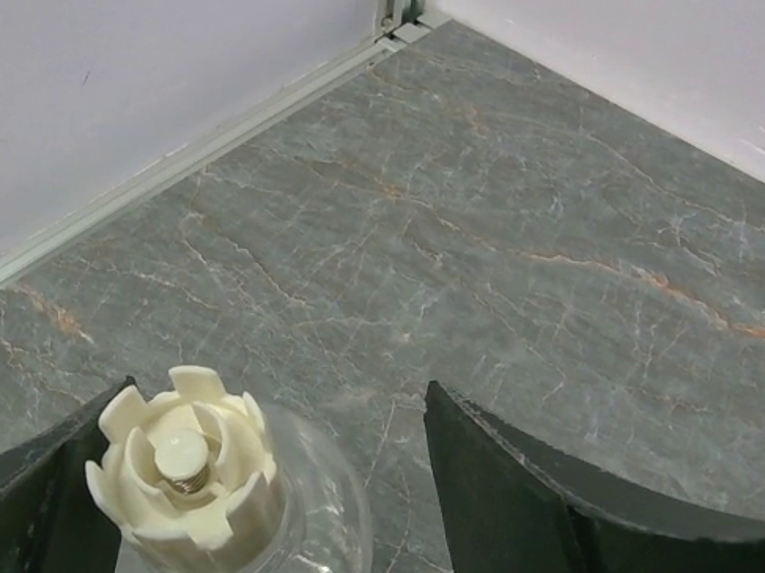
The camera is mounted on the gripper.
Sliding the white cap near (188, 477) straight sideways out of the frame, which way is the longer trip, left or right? Right.
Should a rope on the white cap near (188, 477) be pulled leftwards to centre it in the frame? No.
